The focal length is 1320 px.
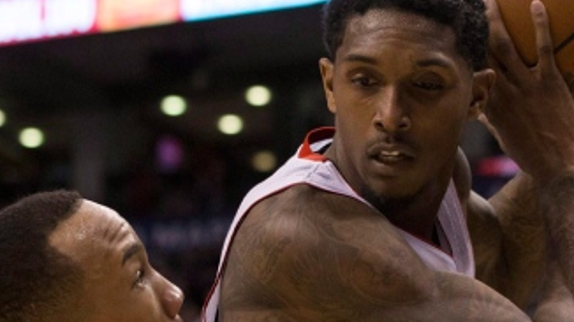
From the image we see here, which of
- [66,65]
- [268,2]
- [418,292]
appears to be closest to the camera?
[418,292]

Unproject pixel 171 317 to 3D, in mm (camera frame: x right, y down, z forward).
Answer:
(-227, 308, 2573)

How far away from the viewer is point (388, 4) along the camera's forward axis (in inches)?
104

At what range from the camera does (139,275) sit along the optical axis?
2.51 m

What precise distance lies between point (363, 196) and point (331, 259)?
0.74 ft

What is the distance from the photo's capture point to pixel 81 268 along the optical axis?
7.84ft

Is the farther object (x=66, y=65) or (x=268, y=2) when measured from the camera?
(x=66, y=65)

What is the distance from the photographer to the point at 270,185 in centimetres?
271

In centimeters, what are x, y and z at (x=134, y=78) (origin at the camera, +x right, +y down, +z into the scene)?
(-239, -130, 2061)

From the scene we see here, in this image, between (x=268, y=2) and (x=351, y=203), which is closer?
(x=351, y=203)

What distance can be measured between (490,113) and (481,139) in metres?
14.0

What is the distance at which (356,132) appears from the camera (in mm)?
2637

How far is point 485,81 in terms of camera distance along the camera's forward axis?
2.74 m

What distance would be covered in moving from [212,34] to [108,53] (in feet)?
7.17

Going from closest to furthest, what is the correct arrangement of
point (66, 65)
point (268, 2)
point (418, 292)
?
1. point (418, 292)
2. point (268, 2)
3. point (66, 65)

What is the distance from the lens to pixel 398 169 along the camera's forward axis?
2627 millimetres

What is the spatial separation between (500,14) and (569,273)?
1.93ft

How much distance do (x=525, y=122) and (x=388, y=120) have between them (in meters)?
0.39

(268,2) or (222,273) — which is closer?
(222,273)

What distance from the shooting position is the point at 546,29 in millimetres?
2818

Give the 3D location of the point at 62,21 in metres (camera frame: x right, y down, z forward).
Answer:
(-3.04, -1.88, 17.76)

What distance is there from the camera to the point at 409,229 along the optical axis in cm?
286

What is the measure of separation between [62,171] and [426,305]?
20.5 m
